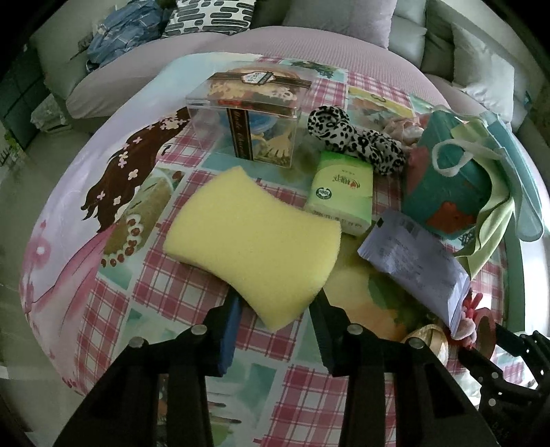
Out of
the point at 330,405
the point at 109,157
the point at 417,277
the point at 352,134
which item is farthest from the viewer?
the point at 109,157

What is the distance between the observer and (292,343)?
12.0cm

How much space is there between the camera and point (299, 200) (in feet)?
0.537

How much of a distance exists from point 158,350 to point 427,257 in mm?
172

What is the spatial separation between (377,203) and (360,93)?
21.2cm

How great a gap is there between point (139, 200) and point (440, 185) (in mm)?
242

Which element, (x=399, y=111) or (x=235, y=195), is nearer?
(x=235, y=195)

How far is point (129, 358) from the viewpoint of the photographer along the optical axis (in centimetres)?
5.3

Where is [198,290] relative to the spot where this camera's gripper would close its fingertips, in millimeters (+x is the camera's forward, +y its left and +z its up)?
(1, 51, -1)

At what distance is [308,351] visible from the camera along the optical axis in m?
0.118

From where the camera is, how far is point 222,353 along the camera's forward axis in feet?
0.217

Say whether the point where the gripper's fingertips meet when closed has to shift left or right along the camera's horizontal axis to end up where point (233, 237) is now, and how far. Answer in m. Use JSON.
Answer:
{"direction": "left", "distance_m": 0.022}

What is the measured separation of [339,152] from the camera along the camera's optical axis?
6.37 inches

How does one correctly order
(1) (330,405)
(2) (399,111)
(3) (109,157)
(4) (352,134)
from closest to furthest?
1. (1) (330,405)
2. (4) (352,134)
3. (3) (109,157)
4. (2) (399,111)

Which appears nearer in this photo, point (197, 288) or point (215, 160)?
point (197, 288)

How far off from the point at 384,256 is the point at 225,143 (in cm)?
16.2

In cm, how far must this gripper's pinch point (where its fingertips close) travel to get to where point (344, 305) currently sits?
4.9

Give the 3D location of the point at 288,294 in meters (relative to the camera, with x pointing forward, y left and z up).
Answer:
(0.103, -0.007, -0.029)

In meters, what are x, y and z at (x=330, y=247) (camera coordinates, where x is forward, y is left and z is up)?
(0.115, -0.031, -0.006)

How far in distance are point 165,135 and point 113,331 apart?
20.2 cm

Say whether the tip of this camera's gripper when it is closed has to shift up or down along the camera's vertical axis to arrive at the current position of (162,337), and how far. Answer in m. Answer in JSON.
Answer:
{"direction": "down", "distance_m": 0.034}

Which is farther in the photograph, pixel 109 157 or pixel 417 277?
pixel 109 157

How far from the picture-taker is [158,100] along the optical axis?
228mm

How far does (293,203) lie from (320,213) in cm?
3.1

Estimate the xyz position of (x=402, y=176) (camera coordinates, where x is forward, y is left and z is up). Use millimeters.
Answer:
(170, -124, 58)

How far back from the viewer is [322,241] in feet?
0.379

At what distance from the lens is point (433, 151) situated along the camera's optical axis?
0.098 metres
